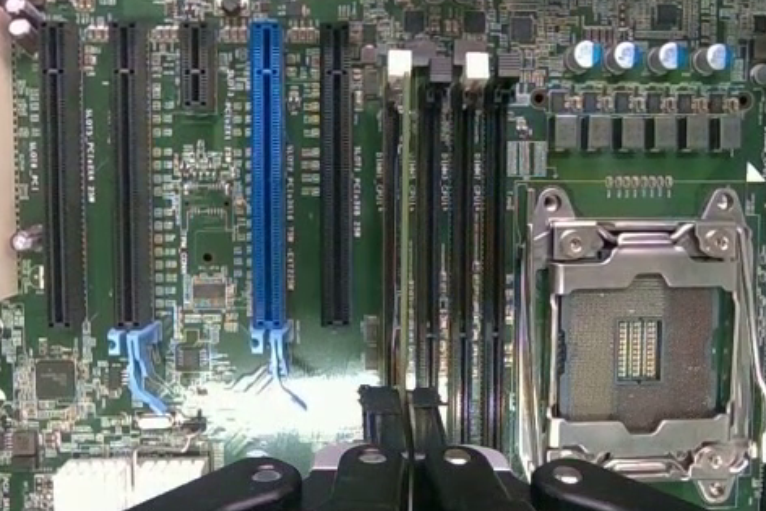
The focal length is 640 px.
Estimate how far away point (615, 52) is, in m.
0.194
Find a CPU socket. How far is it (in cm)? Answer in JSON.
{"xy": [638, 354], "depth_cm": 20.2}
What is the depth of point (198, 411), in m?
0.199
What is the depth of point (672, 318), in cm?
20.2
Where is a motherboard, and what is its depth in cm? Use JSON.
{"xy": [223, 174], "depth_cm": 19.6}
